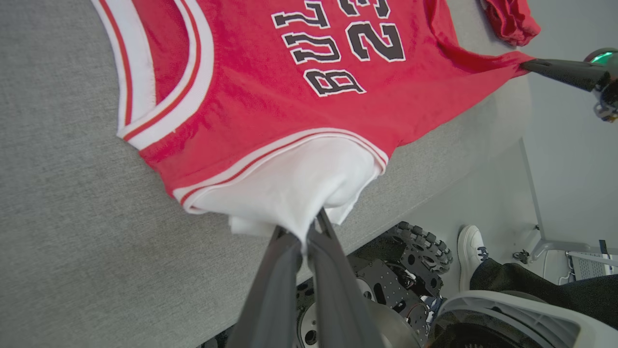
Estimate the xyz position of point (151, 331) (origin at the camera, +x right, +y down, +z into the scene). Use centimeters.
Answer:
(-10.8, 10.0, 15.7)

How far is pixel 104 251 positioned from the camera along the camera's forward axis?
0.147m

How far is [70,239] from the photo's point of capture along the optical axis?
13.9cm

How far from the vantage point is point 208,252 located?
178mm

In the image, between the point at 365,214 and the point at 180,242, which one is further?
the point at 365,214

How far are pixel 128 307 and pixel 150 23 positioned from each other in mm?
194

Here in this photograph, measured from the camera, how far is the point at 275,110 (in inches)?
7.04

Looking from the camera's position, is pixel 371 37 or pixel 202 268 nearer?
pixel 202 268

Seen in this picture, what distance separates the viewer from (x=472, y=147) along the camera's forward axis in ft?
1.144

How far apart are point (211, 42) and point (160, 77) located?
0.148ft

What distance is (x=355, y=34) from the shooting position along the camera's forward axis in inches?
8.98

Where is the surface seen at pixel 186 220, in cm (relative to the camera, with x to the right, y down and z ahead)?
(-9.1, 2.6, 17.3)

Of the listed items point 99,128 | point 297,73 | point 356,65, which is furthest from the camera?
point 356,65

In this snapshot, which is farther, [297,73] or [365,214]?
[365,214]

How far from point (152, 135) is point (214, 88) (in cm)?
5.2

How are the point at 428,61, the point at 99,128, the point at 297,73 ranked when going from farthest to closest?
the point at 428,61 → the point at 297,73 → the point at 99,128

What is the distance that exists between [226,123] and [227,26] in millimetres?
80

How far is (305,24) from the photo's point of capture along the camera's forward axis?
0.671ft

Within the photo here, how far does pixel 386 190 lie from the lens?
0.273 m

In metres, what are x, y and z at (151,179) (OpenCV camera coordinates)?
(-0.111, -0.005, 0.164)

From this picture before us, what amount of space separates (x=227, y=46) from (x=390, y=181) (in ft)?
0.696

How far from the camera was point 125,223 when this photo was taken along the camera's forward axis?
155 millimetres

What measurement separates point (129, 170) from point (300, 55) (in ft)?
0.521
